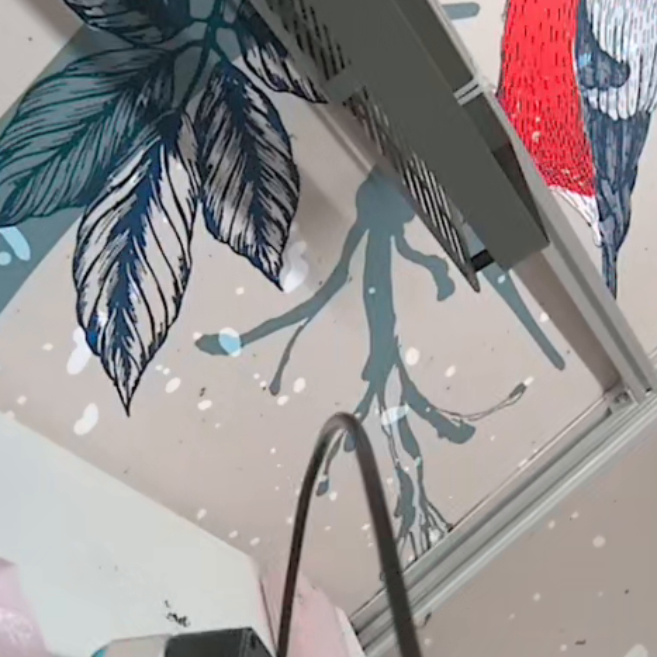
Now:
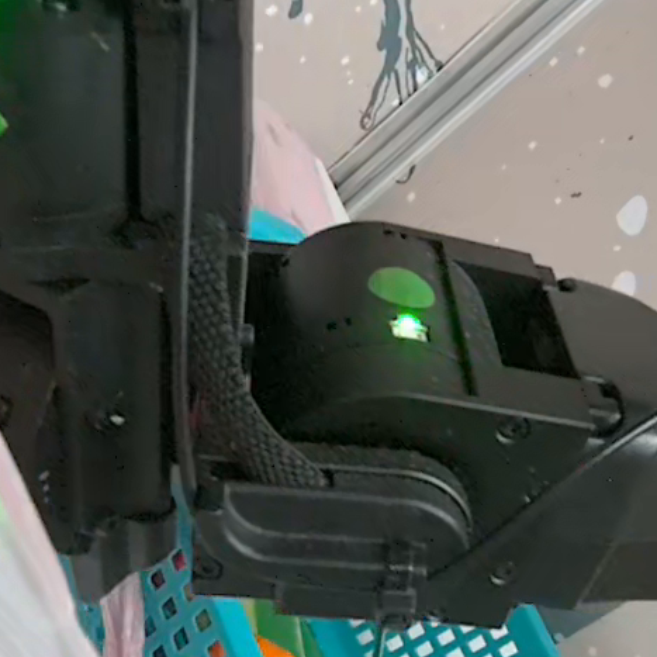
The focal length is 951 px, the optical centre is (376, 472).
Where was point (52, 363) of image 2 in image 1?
moved
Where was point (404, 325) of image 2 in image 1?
moved
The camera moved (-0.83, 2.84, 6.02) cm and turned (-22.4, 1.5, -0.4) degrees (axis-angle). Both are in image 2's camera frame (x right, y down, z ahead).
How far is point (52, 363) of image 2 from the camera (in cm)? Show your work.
In image 1: it moved, so can't triangulate
Depth ≈ 17.6 cm
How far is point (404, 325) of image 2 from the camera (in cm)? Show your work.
In image 1: it moved, so can't triangulate
Depth ≈ 18.8 cm
